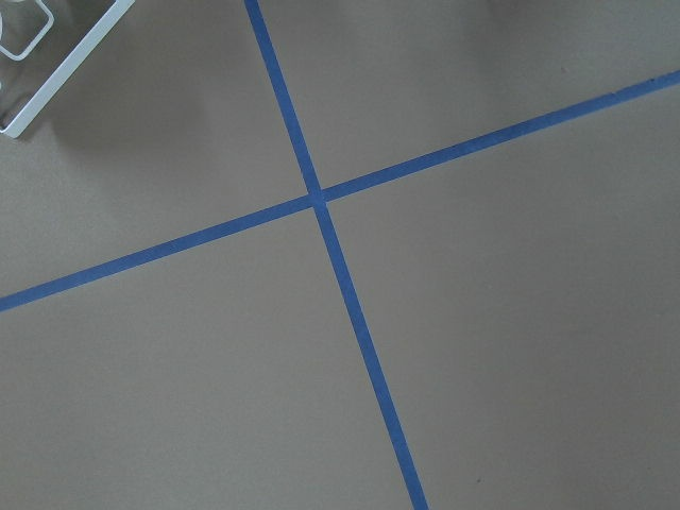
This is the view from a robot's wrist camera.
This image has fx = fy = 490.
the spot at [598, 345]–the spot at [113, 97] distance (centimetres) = 40
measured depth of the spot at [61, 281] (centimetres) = 37
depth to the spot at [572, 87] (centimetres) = 37
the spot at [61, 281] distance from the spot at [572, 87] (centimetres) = 40
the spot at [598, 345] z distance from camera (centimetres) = 35
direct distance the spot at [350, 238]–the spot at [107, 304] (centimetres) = 18
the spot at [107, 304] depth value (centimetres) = 36
